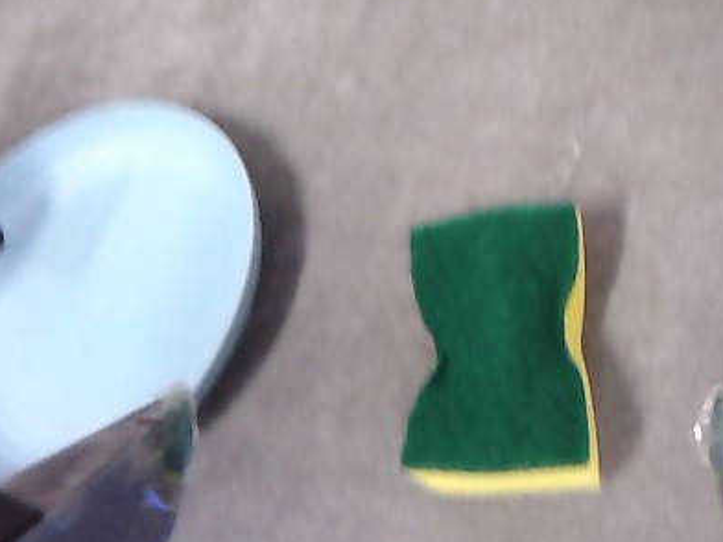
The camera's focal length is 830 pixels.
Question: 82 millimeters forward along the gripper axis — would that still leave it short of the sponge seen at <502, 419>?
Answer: yes

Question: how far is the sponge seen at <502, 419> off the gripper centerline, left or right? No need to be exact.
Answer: right: 17 millimeters

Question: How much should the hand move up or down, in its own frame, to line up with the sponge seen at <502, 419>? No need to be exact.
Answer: down: 81 millimeters

